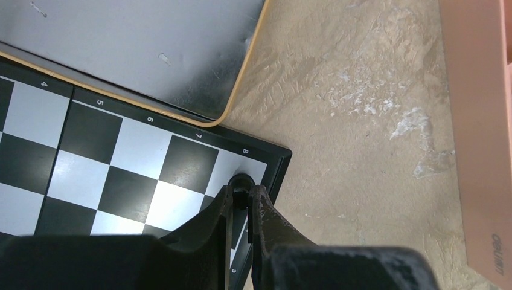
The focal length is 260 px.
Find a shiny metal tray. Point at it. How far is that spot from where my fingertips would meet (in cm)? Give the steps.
Where the fingertips would meet: at (246, 191), depth ≈ 14.8 cm
Shiny metal tray: at (155, 52), depth ≈ 16.9 cm
Ahead = object depth − fingertip depth = 16.9 − 14.8 = 2.1 cm
Right of the fingertips ≈ -6.1 cm
Down from the fingertips ≈ -8.7 cm
Straight-line distance = √(ahead² + right² + down²) = √(2.1² + (-6.1)² + (-8.7)²) = 10.8 cm
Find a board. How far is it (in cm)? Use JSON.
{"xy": [114, 170], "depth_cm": 16.5}
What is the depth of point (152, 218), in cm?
17.2
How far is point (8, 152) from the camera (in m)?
0.159
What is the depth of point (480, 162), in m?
0.179
